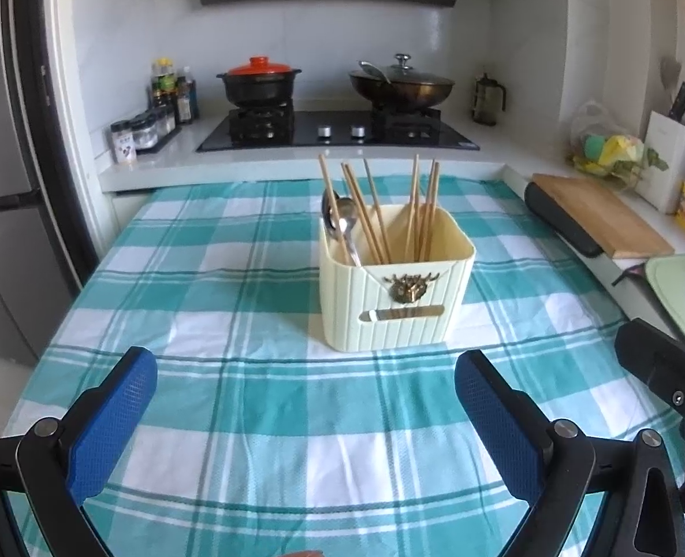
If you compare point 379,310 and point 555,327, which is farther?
point 555,327

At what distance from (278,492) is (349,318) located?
0.191m

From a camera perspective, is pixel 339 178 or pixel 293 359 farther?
pixel 339 178

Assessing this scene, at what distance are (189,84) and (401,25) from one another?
2.597 feet

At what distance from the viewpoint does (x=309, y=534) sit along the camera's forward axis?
24.3cm

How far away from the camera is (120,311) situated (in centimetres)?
43.2

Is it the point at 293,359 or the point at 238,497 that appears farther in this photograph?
the point at 293,359

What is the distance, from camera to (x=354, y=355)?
0.408 m

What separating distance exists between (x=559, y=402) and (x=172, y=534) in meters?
0.420

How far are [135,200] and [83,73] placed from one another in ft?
1.179

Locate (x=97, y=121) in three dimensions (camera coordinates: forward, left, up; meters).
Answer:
(0.667, 0.601, 0.384)

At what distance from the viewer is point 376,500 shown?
0.270 m

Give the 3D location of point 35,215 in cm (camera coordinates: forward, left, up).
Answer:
(67.6, 80.9, 15.2)

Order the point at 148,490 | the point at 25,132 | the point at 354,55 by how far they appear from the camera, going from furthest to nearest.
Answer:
the point at 354,55, the point at 25,132, the point at 148,490

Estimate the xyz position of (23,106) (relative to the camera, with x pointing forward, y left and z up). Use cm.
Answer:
(49.5, 72.3, 38.2)

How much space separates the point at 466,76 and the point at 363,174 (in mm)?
793

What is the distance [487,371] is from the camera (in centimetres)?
9.9

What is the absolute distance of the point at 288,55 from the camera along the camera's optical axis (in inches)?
42.44

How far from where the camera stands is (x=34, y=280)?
800 mm

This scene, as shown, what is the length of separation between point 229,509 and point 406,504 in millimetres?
154

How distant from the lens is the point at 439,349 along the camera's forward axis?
41.5 centimetres

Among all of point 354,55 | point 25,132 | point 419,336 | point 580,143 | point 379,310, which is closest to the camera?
point 379,310

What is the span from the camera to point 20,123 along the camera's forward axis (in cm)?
52.5
